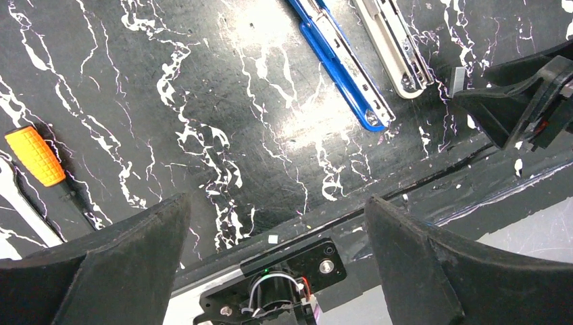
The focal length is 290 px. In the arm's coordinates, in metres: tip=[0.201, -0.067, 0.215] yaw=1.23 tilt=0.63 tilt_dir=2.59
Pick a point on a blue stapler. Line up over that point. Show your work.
Blue stapler: pixel (321, 30)
Spot straight below the gripper: (253, 135)
Gap right in the image: about 0.068 m
Gap up in the image: about 0.109 m
Image right, in the arm's axes = (cos(yaw), sin(yaw)) = (cos(1.23), sin(1.23)) = (0.334, 0.942)
Image up, in the arm's axes = (-sin(yaw), cos(yaw)) = (-0.942, 0.334)
Move = gap right * image right + gap up * image up = 0.068 * (0.334, 0.942) + 0.109 * (-0.942, 0.334) = (-0.080, 0.100) m
Goal = tip + move = (0.201, -0.067) + (-0.080, 0.100) = (0.121, 0.033) m
Distance to move = sqrt((-0.080)^2 + 0.100^2) = 0.128 m
Lined up before the move (within 0.02 m)? 0.128 >= 0.02, so no
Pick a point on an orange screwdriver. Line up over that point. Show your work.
Orange screwdriver: pixel (28, 145)
Spot straight below the gripper: (253, 135)
Gap right in the image: about -0.226 m
Gap up in the image: about -0.002 m
Image right, in the arm's axes = (cos(yaw), sin(yaw)) = (cos(1.23), sin(1.23)) = (0.334, 0.942)
Image up, in the arm's axes = (-sin(yaw), cos(yaw)) = (-0.942, 0.334)
Move = gap right * image right + gap up * image up = -0.226 * (0.334, 0.942) + (-0.002) * (-0.942, 0.334) = (-0.074, -0.214) m
Goal = tip + move = (0.201, -0.067) + (-0.074, -0.214) = (0.127, -0.281) m
Distance to move = sqrt((-0.074)^2 + (-0.214)^2) = 0.226 m
Lined up before the move (within 0.02 m)? 0.226 >= 0.02, so no
